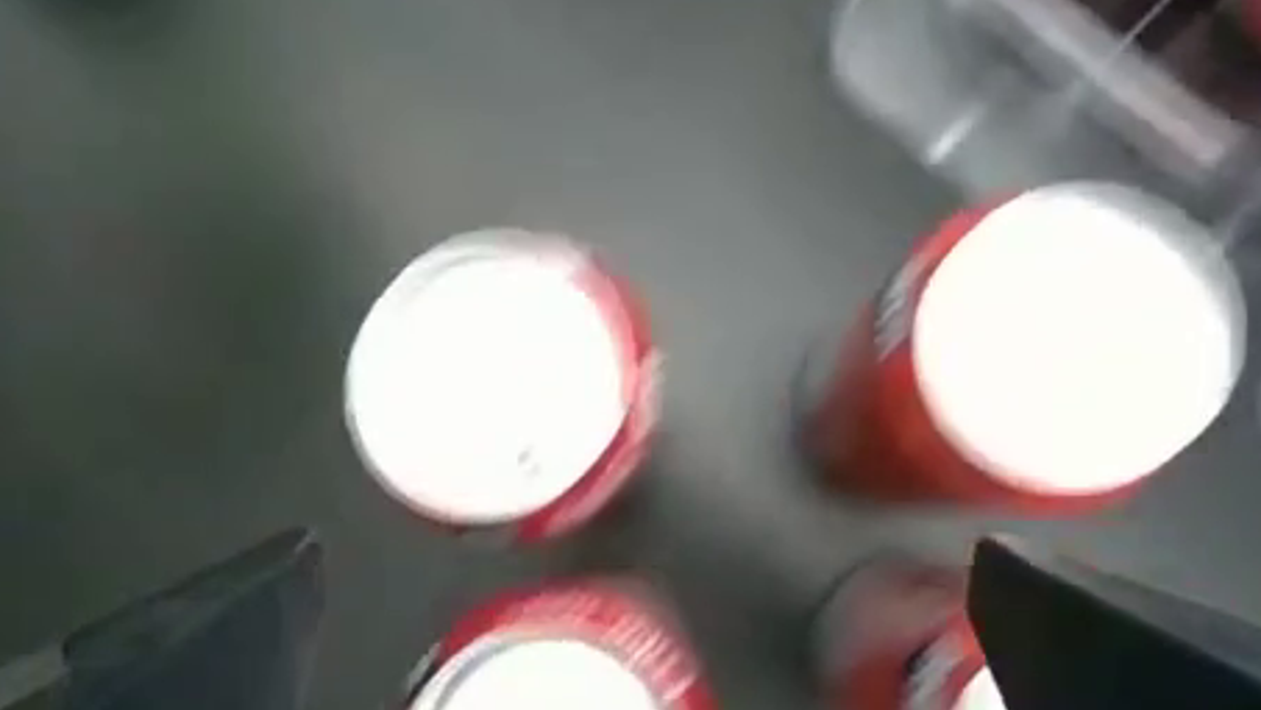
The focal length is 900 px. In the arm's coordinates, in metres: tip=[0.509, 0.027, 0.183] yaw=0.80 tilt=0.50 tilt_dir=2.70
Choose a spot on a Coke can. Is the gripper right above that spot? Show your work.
Coke can: pixel (1028, 371)
Going straight down, the gripper lands at: (699, 527)
Offset right in the image ≈ 0.063 m
Offset up in the image ≈ 0.031 m
Image right, in the arm's axes = (cos(yaw), sin(yaw)) = (cos(0.80), sin(0.80)) = (0.697, 0.717)
Image up, in the arm's axes = (-sin(yaw), cos(yaw)) = (-0.717, 0.697)
Move = offset right × image right + offset up × image up = 0.063 × (0.697, 0.717) + 0.031 × (-0.717, 0.697) = (0.022, 0.067) m
Goal = tip + move = (0.509, 0.027) + (0.022, 0.067) = (0.531, 0.094) m
Length of the move = √(0.022² + 0.067²) = 0.071 m
Lined up (within 0.02 m)? 0.071 ≥ 0.02, so no
